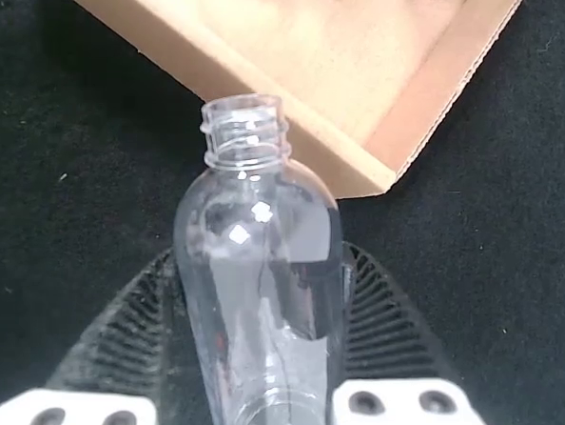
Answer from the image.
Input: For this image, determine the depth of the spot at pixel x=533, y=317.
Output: 8.2 inches
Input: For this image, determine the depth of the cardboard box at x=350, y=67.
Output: 7.7 inches
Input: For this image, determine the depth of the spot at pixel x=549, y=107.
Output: 8.5 inches
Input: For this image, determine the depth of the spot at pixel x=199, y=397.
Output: 6.5 inches
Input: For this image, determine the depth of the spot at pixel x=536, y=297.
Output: 8.3 inches
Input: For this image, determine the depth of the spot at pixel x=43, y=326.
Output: 6.6 inches
